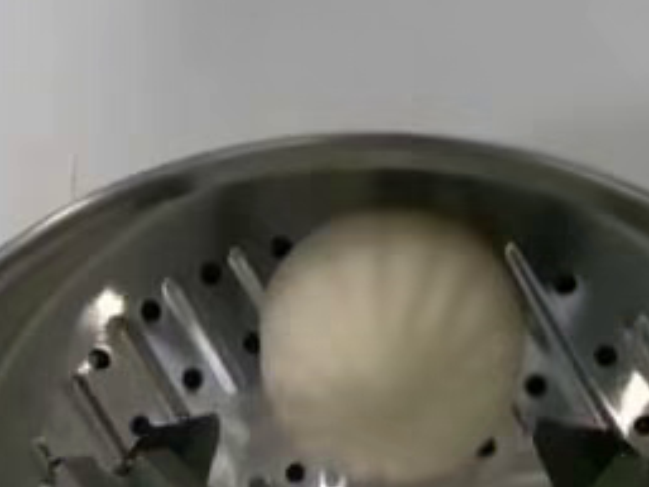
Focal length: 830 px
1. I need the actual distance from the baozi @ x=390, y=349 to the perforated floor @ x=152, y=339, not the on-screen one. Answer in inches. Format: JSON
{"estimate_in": 3}
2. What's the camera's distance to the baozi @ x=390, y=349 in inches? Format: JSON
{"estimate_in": 8}
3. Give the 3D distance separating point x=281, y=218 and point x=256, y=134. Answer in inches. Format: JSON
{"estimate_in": 6}
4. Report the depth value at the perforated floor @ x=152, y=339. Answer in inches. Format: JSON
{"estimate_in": 10}
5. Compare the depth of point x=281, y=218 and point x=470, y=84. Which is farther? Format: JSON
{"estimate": "point x=470, y=84"}
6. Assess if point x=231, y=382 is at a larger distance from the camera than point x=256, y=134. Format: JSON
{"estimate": false}
